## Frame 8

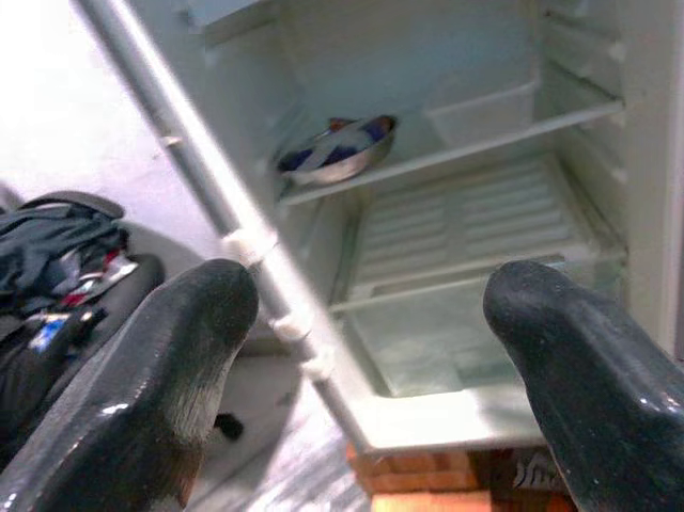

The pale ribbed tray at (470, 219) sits 25.4 inches from the camera.
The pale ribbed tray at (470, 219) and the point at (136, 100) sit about 18.2 inches from each other.
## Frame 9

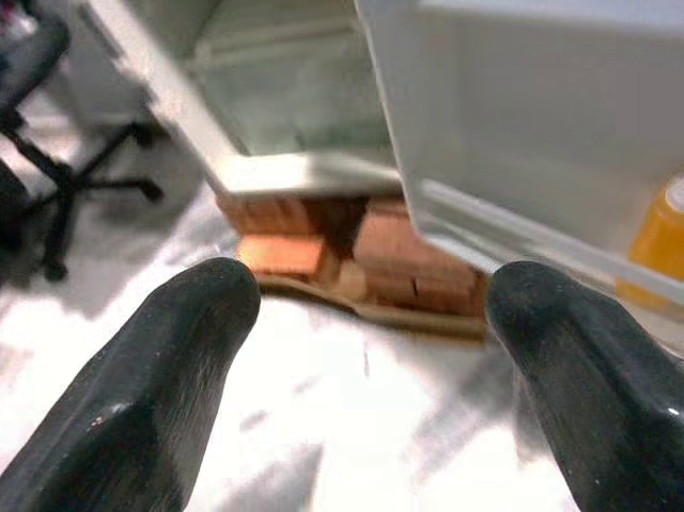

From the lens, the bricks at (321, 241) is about 37.7 inches away.
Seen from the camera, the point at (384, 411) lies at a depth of 31.7 inches.
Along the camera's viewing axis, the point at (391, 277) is 31.5 inches out.
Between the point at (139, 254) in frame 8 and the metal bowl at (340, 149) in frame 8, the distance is 30.4 inches.
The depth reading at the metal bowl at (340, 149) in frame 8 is 21.2 inches.
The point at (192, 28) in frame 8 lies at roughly 16.9 inches from the camera.
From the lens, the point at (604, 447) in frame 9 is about 2.5 inches away.
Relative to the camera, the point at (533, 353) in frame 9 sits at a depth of 3.2 inches.
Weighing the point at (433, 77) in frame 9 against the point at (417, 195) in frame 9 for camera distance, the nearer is the point at (433, 77) in frame 9.
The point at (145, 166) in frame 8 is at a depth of 38.1 inches.
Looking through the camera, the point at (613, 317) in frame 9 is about 2.7 inches away.
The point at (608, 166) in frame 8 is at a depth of 17.9 inches.
